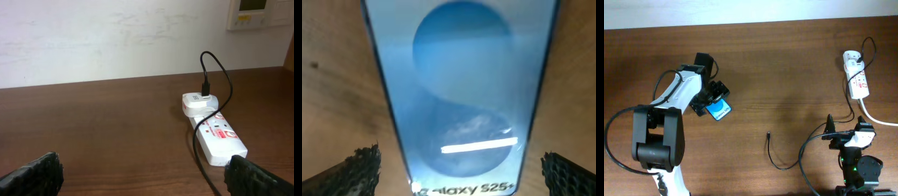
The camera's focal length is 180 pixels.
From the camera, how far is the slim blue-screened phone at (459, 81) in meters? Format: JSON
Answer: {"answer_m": 0.085}
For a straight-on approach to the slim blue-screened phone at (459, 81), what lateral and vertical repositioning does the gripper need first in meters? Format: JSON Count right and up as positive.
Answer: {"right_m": -0.001, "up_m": 0.042}
